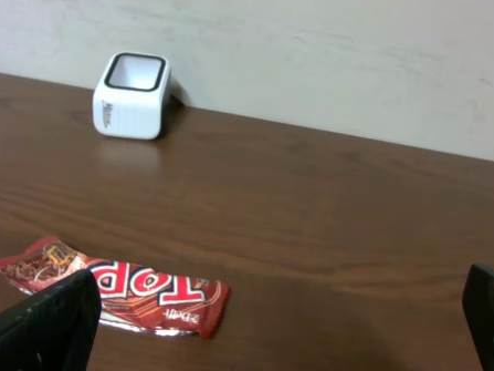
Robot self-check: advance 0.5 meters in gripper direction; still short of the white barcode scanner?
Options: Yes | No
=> No
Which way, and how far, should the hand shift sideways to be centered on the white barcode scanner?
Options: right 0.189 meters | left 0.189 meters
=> left 0.189 meters
